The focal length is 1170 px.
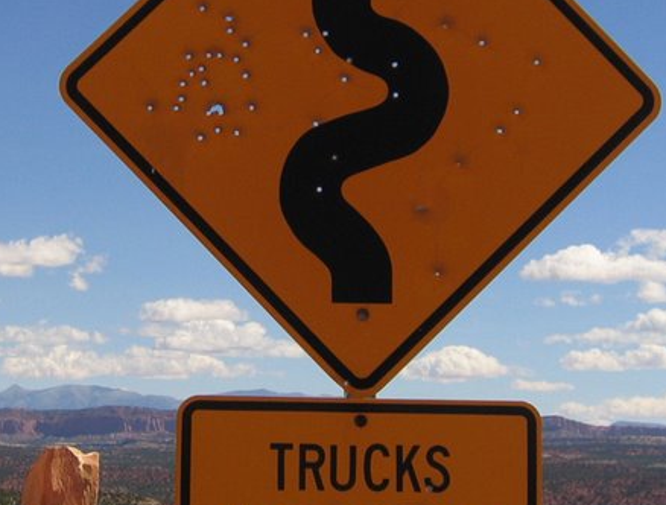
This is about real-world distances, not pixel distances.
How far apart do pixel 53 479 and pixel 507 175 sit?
18283 mm

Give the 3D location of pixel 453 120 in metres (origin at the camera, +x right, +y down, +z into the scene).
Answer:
(0.28, -0.30, 2.69)

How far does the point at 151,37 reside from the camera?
8.91 feet

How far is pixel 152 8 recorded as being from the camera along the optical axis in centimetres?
272

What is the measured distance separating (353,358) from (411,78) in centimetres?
66

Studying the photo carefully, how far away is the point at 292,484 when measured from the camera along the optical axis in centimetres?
263

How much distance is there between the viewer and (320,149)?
2674 mm

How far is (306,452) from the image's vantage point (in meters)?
2.63

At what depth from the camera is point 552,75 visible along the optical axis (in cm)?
272

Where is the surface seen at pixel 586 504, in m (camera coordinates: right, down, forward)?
(13.79, 13.68, 65.16)

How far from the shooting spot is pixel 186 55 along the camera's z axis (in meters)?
2.71

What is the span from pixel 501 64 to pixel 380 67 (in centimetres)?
28

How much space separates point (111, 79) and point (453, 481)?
47.7 inches

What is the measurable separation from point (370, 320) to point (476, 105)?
55cm

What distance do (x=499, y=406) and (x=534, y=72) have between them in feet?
2.55

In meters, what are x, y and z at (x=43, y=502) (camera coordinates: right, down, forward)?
(-4.88, 4.19, 19.69)

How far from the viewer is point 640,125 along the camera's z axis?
2.69 m

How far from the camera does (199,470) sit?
2.62 meters
